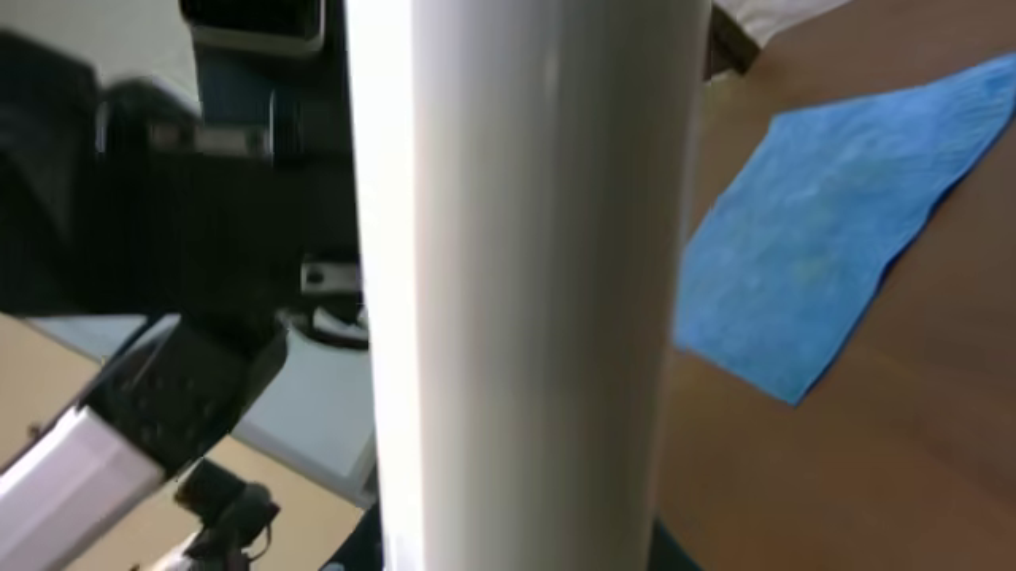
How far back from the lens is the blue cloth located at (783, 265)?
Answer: Around 48.4 cm
